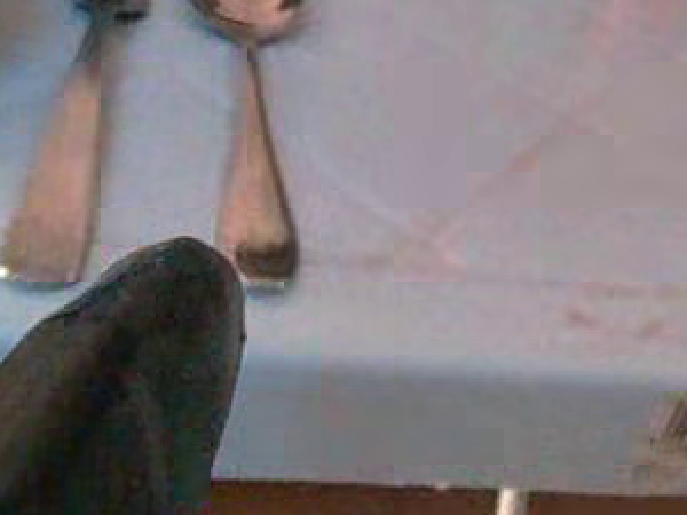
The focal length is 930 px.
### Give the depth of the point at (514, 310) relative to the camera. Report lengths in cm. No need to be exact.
around 22 cm

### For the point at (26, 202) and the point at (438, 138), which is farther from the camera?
the point at (438, 138)

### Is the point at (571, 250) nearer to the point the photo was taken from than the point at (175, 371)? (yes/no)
no

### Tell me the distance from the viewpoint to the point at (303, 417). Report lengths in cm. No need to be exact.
around 20 cm

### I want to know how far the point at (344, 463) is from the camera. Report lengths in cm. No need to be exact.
around 21 cm

